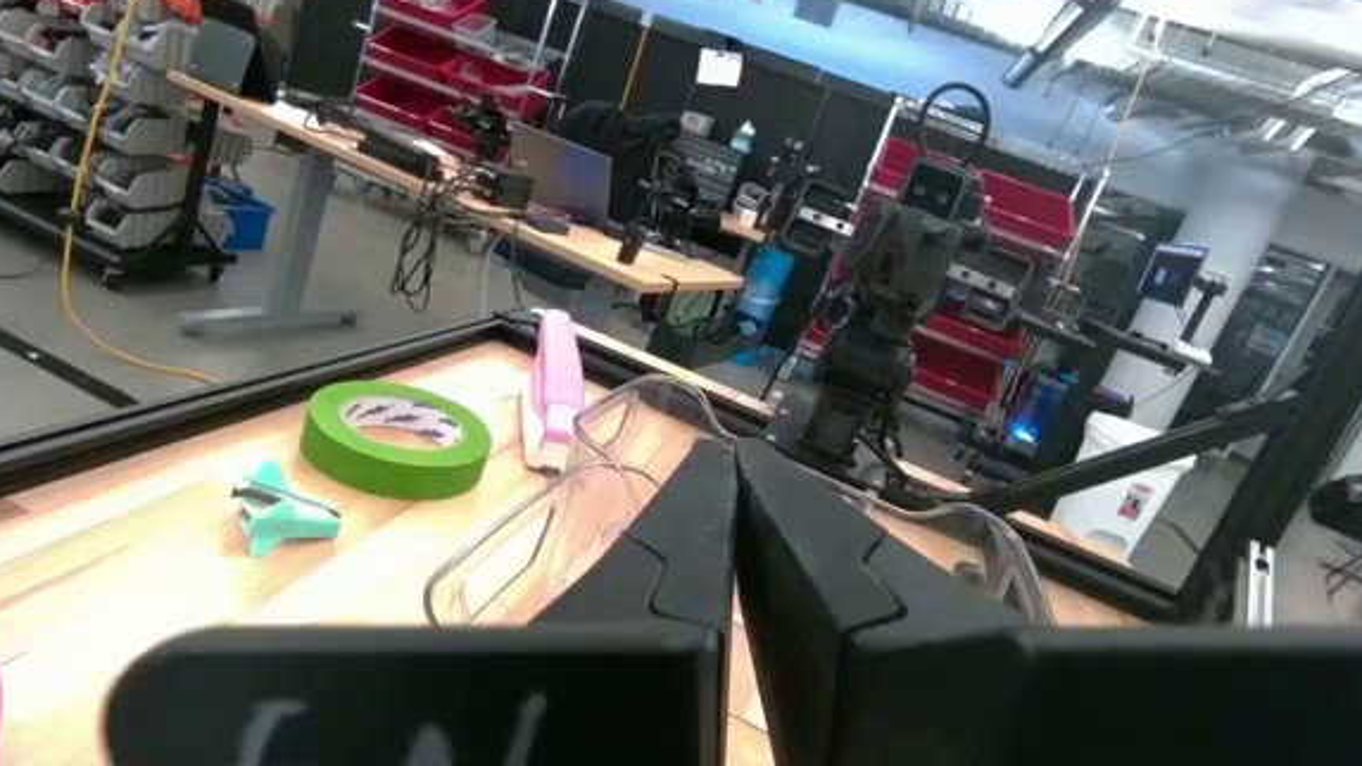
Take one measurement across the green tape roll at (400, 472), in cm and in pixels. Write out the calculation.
Real size ≈ 11.2 cm
Opposite edges: (307, 423), (487, 459)
Size in the image = sqrt((487 - 307)^2 + (459 - 423)^2) = 184 px
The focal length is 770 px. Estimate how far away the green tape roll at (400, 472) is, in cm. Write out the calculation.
Distance = focal length * real size / size in the image = 770 * 11.2 / 184 = 46.9 cm
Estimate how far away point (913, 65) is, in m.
4.727
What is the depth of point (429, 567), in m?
0.422
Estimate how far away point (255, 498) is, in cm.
40.2
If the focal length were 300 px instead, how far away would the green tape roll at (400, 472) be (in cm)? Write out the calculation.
Distance = focal length * real size / size in the image = 300 * 11.2 / 184 = 18.3 cm
